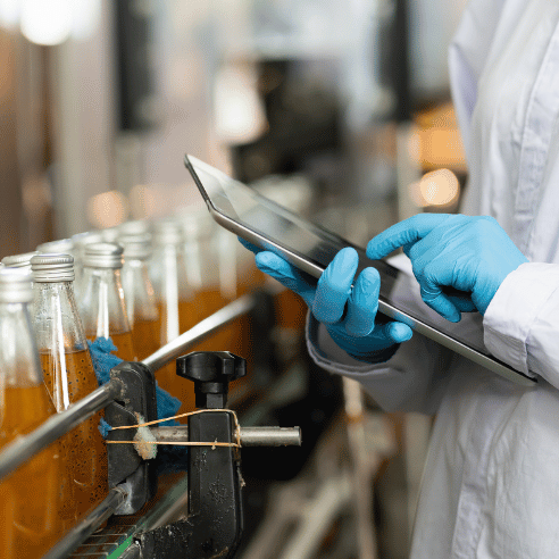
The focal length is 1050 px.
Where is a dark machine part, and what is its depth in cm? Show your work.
Position in the image: (126, 416)
Edges: (131, 361), (131, 514)
Apparent span = 514 - 361 = 153 px
Physical span ~ 8.9 cm
Distance from the camera = focal length * physical span / apparent span = 1050 * 8.9 / 153 = 61.1 cm
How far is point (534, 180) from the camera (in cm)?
76.9
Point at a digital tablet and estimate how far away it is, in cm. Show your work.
Position in the image: (322, 250)
Edges: (185, 165), (533, 383)
Apparent span = sqrt((533 - 185)**2 + (383 - 165)**2) = 411 px
Physical span ~ 26.7 cm
Distance from the camera = focal length * physical span / apparent span = 1050 * 26.7 / 411 = 68.2 cm
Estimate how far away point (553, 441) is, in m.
0.712
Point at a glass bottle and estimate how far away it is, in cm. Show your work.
Position in the image: (24, 409)
Edges: (6, 268), (40, 555)
Apparent span = sqrt((40 - 6)**2 + (555 - 268)**2) = 289 px
Physical span ~ 15.5 cm
Distance from the camera = focal length * physical span / apparent span = 1050 * 15.5 / 289 = 56.3 cm
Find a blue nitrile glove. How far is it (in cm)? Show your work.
Position in the image: (342, 302)
Edges: (242, 241), (399, 345)
Apparent span = sqrt((399 - 242)**2 + (345 - 241)**2) = 188 px
Physical span ~ 12.8 cm
Distance from the camera = focal length * physical span / apparent span = 1050 * 12.8 / 188 = 71.5 cm
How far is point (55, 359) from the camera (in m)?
0.613
